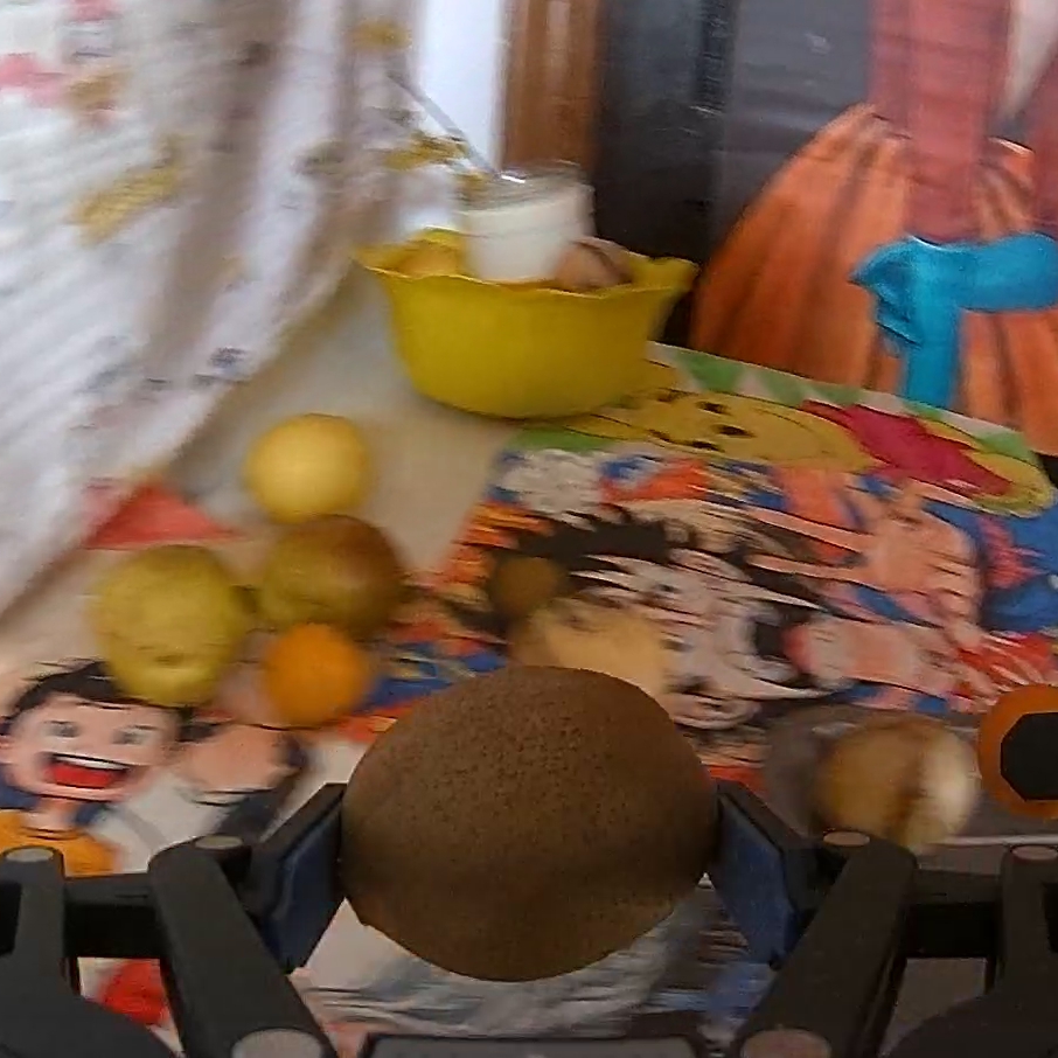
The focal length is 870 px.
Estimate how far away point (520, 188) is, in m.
0.486
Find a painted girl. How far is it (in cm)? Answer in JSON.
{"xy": [923, 257], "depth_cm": 80.1}
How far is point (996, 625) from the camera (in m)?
0.375
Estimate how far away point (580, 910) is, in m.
0.122
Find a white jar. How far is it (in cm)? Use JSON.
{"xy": [521, 225], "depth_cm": 48.4}
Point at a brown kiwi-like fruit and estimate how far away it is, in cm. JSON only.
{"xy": [534, 815], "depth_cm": 12.2}
